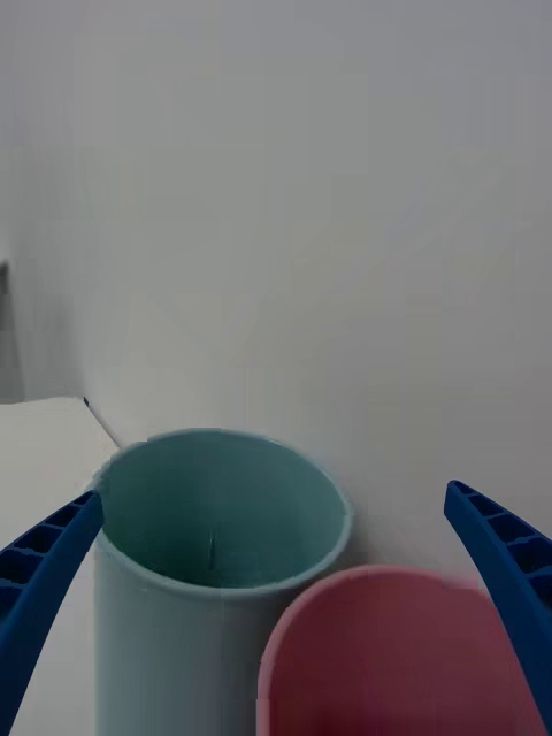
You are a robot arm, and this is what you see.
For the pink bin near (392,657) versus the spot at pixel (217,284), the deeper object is the spot at pixel (217,284).
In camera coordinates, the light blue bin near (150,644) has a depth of 239 millimeters.
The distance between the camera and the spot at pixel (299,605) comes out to 216 millimeters.
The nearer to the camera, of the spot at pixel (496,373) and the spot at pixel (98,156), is the spot at pixel (496,373).
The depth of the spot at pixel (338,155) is 301 millimeters.
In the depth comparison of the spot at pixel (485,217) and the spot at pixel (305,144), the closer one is the spot at pixel (485,217).
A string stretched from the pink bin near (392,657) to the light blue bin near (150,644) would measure 136 millimeters.
